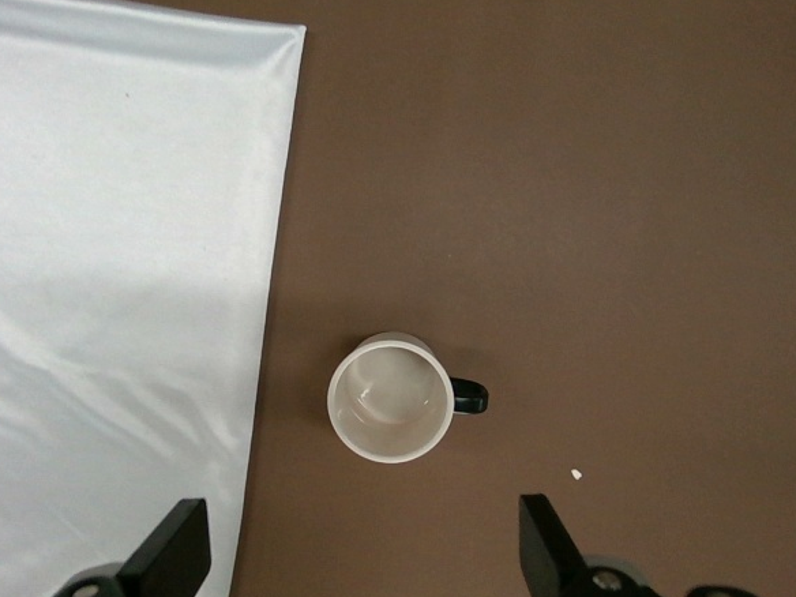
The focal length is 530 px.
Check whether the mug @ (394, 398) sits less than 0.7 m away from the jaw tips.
yes
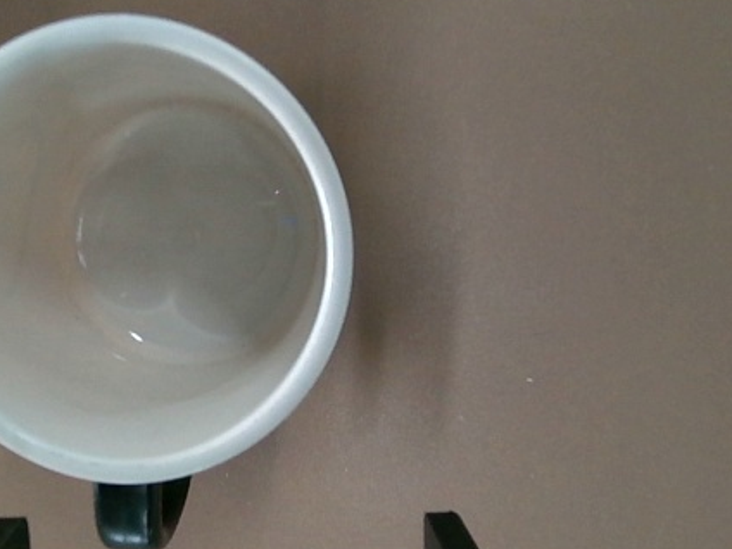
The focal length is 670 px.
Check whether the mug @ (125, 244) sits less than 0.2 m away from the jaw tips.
yes
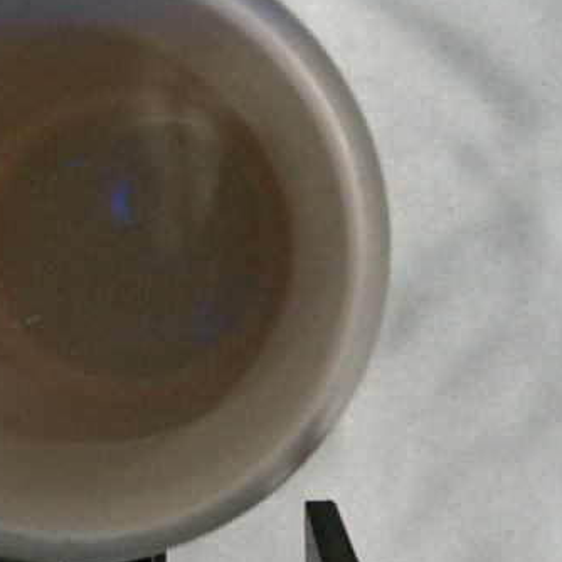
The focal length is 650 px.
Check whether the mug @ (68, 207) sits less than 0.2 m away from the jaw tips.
yes
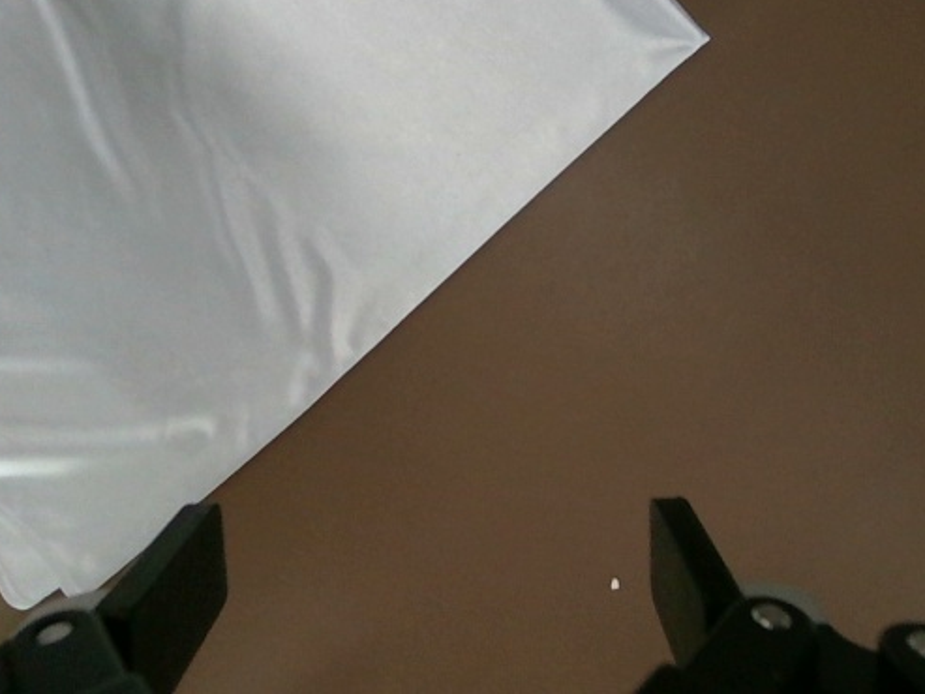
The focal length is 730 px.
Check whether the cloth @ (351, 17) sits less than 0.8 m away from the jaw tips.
yes
